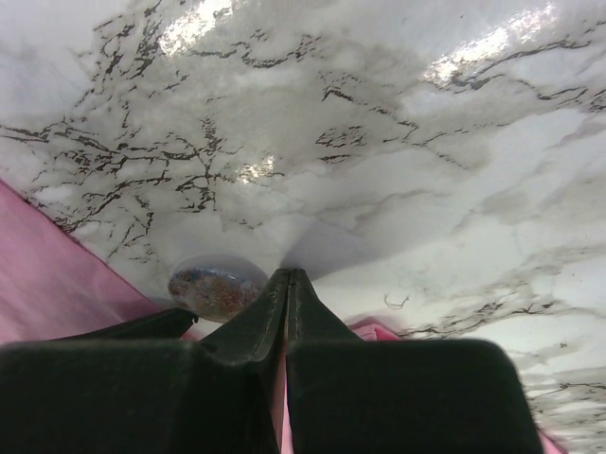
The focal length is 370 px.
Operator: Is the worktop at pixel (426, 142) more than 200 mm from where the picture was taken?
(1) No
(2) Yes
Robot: (1)
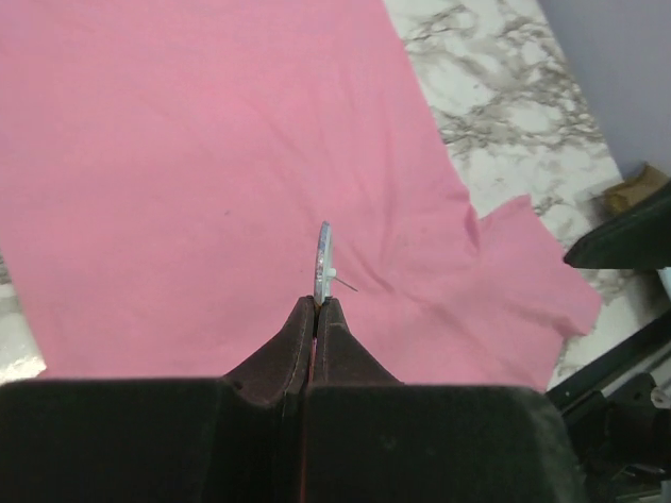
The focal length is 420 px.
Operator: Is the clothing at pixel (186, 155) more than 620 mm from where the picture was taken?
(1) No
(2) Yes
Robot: (1)
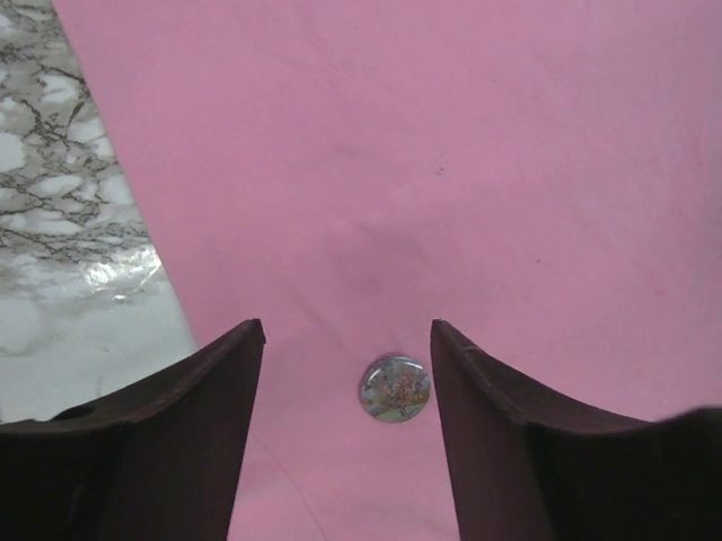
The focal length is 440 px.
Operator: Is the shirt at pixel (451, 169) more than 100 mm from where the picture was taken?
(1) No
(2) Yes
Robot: (2)
